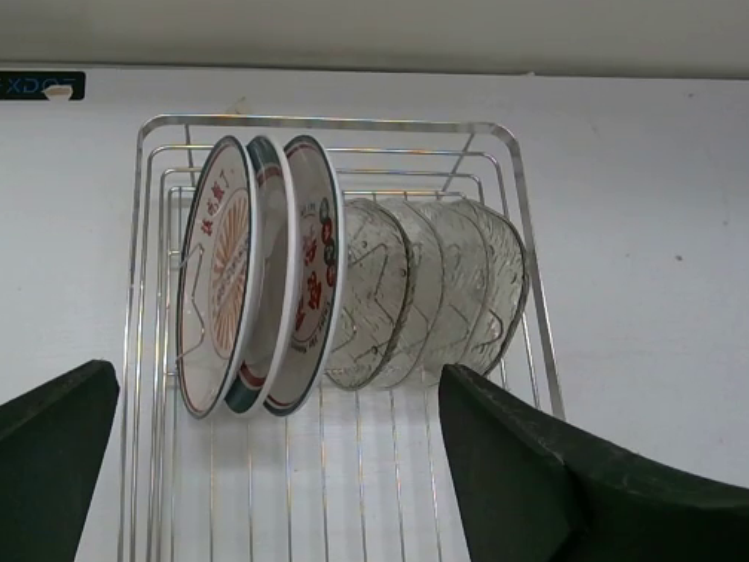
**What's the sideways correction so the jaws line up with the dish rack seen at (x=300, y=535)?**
About 1.0 centimeters right.

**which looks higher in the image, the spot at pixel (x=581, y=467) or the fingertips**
In the image, the fingertips appear higher than the spot at pixel (x=581, y=467).

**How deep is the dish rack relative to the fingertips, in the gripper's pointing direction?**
About 7.7 centimeters.

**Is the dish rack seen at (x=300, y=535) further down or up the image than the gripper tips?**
In the image, the dish rack seen at (x=300, y=535) appears further down.

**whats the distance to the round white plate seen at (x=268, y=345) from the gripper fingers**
About 19.8 centimeters straight-line.

